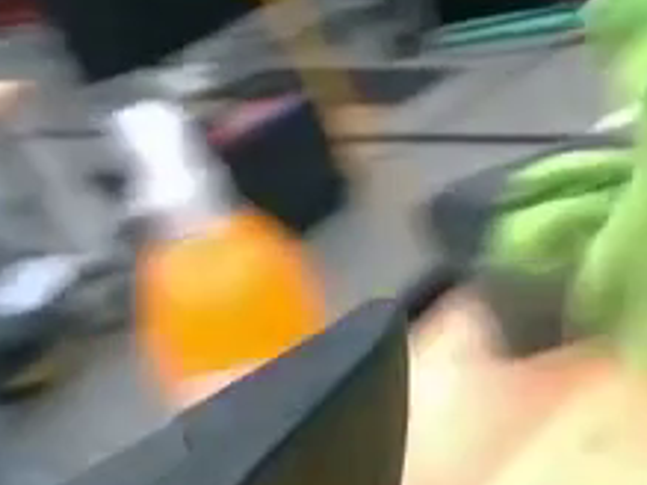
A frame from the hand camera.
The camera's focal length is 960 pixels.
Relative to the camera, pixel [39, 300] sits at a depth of 2988 mm.
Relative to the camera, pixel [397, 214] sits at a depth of 3093 mm.
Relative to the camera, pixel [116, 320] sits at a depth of 3071 mm.
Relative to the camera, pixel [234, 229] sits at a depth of 489 mm.
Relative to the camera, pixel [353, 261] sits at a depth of 2915 mm.
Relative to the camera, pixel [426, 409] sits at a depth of 633 mm.
